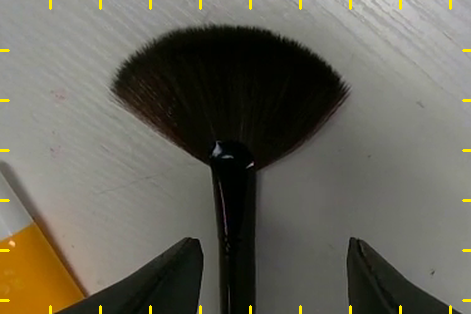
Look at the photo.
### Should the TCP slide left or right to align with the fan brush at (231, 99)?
left

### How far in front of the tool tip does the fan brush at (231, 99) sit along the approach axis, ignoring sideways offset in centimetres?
roughly 4.7cm

